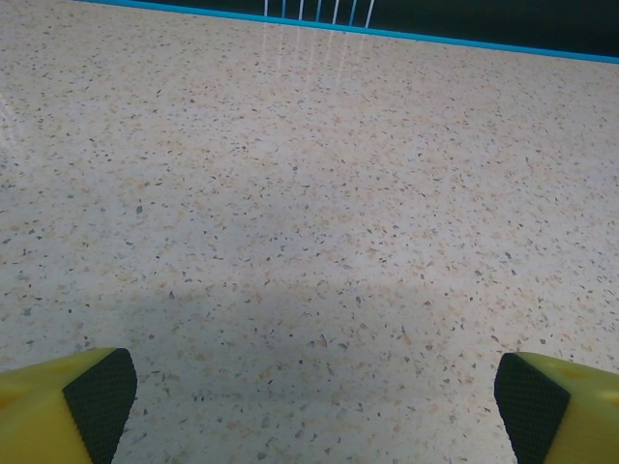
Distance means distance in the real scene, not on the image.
The spot at pixel <613, 265> and the spot at pixel <386, 342> sit about 16.0 centimeters from each other.
Comparing the spot at pixel <386, 342> and the spot at pixel <51, 105>, the smaller distance from the camera belongs to the spot at pixel <386, 342>.
Measured from the camera, the spot at pixel <613, 265> is 22.6 centimeters away.
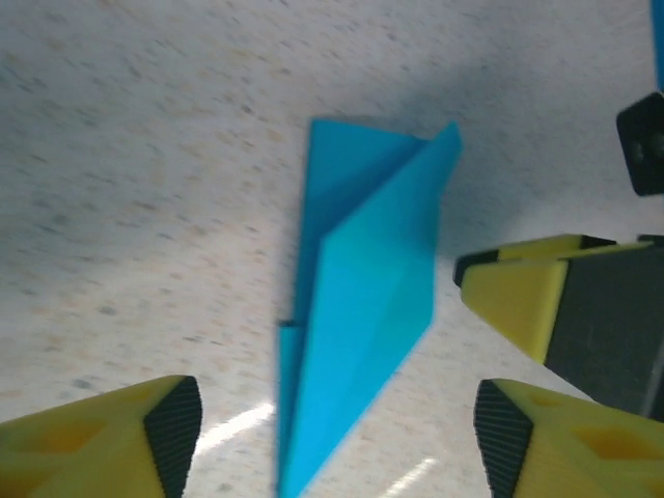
The spot at pixel <311, 277> and the spot at pixel <409, 296> sit about 5.8 centimeters from each other.
Comparing the spot at pixel <608, 313> and the spot at pixel <311, 277>, the smaller distance from the camera belongs to the spot at pixel <608, 313>.
Measured from the camera, the spot at pixel <604, 440> is 6.9 centimeters away.
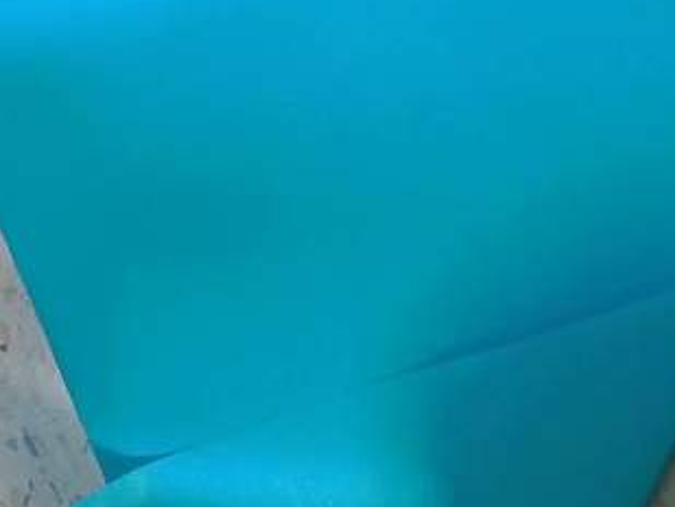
The spot at pixel <295, 359> and the spot at pixel <49, 307> sit about 5.0 centimeters from each other.
Measured from the camera, the spot at pixel <49, 307> is 12.7 centimeters away.
